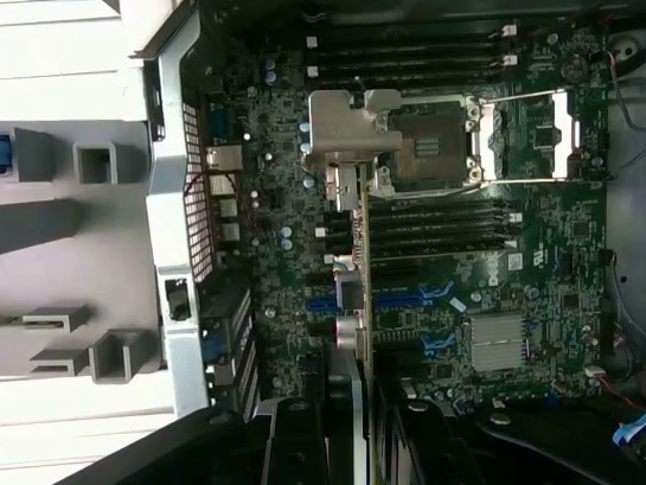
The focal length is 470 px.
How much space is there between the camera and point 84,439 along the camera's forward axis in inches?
15.64

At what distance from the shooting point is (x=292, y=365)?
0.38m

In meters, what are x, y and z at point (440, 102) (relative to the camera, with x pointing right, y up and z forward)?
(0.088, 0.105, 0.349)

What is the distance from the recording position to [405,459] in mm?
93

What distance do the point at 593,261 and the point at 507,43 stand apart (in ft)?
0.61

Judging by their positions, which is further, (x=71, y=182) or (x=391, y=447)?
(x=71, y=182)

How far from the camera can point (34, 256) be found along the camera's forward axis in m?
0.37

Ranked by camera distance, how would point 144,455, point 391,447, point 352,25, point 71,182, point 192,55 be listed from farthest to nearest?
point 71,182 → point 352,25 → point 192,55 → point 391,447 → point 144,455

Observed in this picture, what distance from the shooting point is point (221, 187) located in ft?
1.08

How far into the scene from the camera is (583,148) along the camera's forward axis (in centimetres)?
35.8

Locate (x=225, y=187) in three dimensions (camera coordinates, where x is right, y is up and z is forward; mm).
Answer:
(-68, 38, 329)

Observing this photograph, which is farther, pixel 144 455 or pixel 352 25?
pixel 352 25

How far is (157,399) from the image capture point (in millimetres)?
395

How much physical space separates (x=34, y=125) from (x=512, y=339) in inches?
16.18

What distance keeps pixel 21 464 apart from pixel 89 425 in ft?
0.23

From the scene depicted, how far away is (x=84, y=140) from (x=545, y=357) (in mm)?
408

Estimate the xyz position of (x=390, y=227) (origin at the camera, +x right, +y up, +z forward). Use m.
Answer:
(0.052, 0.012, 0.360)

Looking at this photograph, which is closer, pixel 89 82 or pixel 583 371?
pixel 89 82

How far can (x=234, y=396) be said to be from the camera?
267 mm

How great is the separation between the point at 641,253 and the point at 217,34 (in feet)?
1.23

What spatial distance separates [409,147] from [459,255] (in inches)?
3.68

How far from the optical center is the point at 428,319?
14.79 inches

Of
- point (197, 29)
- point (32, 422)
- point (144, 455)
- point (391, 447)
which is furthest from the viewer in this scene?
point (32, 422)
